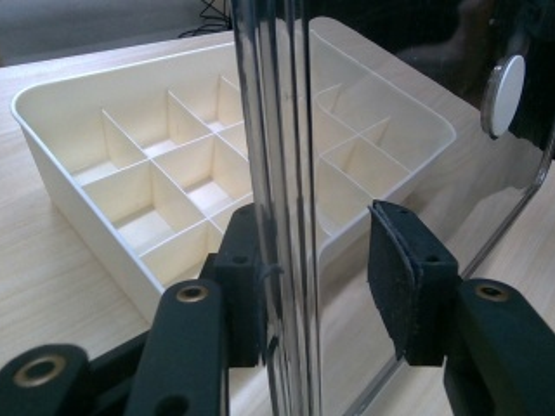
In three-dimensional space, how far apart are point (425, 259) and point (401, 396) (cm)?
Straight line: 20.8cm.
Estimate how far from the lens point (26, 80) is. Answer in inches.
Its depth is about 13.9in.
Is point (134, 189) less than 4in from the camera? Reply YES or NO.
NO
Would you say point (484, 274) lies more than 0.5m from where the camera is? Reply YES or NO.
NO
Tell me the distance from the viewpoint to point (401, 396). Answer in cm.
It's roughly 24.3cm from the lens.
